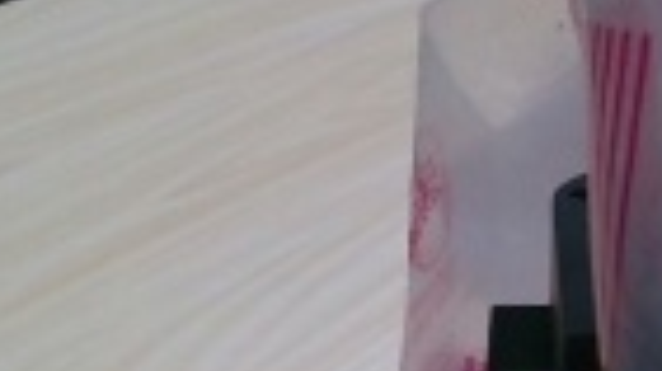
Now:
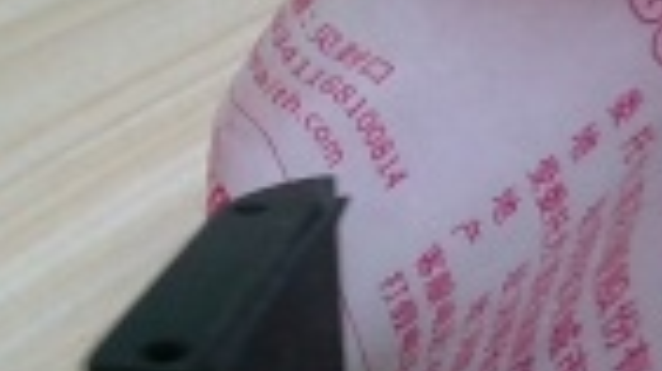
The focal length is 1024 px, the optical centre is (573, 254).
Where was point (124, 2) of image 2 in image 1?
out of view
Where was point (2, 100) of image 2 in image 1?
out of view
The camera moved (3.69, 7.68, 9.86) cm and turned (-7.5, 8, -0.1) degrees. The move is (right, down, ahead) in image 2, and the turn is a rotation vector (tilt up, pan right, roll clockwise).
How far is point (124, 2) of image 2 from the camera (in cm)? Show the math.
In image 1: out of view, so can't triangulate
Depth by eye ≈ 20.4 cm
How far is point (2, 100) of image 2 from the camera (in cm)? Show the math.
In image 1: out of view, so can't triangulate
Depth by eye ≈ 18.4 cm
